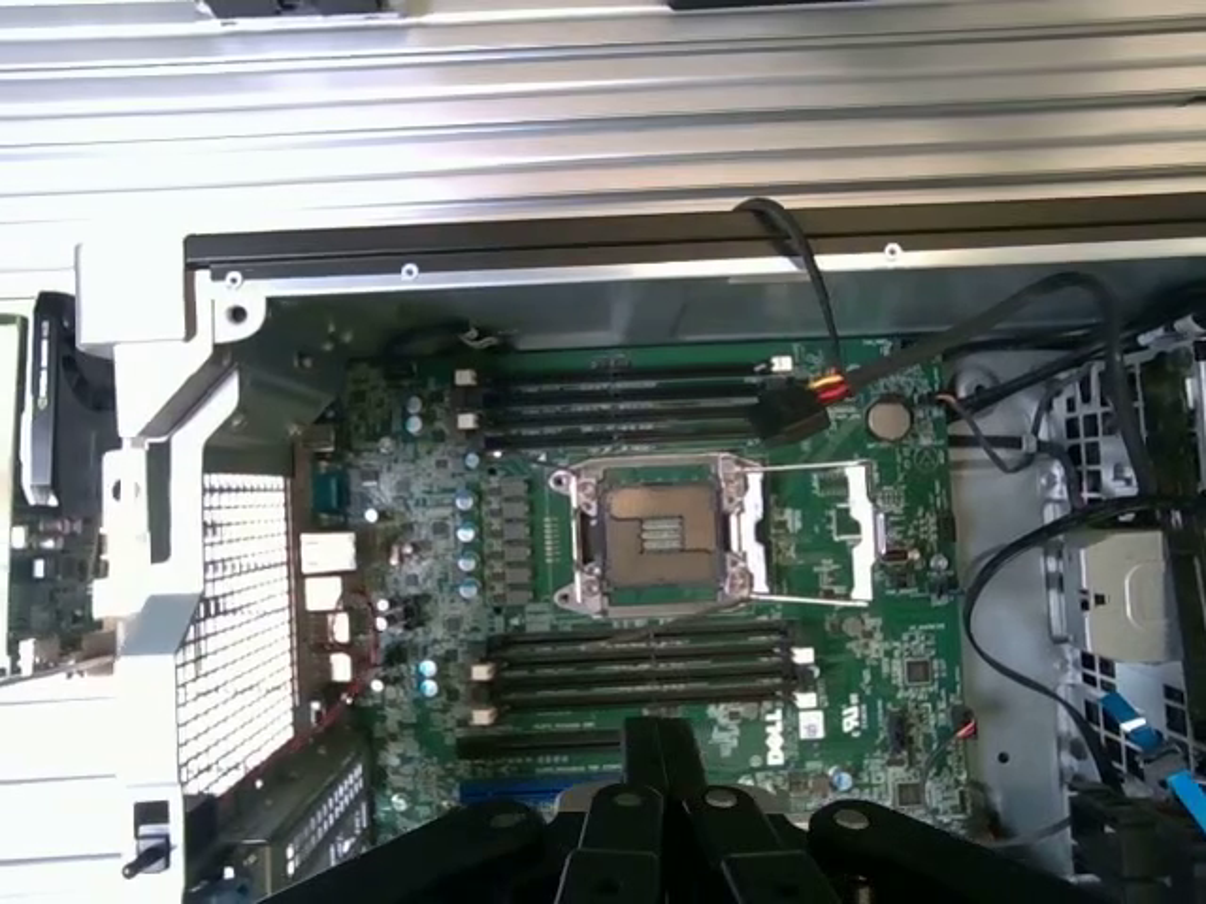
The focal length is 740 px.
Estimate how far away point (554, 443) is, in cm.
36.1
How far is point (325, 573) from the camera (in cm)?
33.2
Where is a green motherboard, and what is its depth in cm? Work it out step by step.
Position in the image: (558, 503)
Opposite edges: (375, 600), (955, 582)
Apparent size = sqrt((955 - 375)^2 + (600 - 582)^2) = 580 px
True size ≈ 27.7 cm
Distance = focal length * true size / apparent size = 740 * 27.7 / 580 = 35.3 cm
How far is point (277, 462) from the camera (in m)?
0.32
